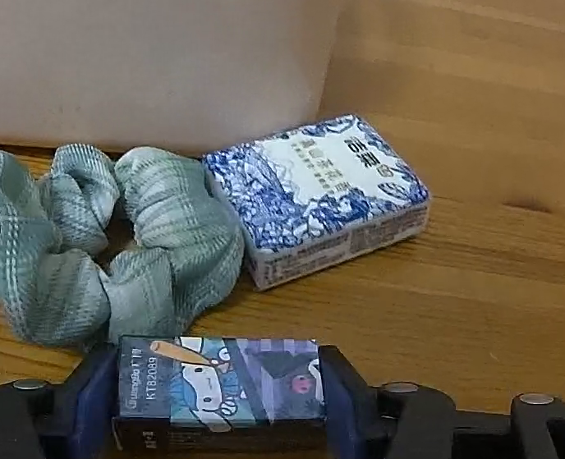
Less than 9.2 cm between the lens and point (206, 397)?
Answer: No.
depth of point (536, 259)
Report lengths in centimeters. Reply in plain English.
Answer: The range from the camera to point (536, 259) is 21.2 cm.
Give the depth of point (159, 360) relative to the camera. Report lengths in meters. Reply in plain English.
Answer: The z-distance from the camera to point (159, 360) is 0.127 m.
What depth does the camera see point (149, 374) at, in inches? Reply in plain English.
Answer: The z-distance from the camera to point (149, 374) is 4.9 in.
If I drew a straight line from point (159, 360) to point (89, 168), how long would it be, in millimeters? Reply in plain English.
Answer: Point (159, 360) and point (89, 168) sit about 82 mm from each other.
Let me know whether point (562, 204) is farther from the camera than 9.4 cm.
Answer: Yes.
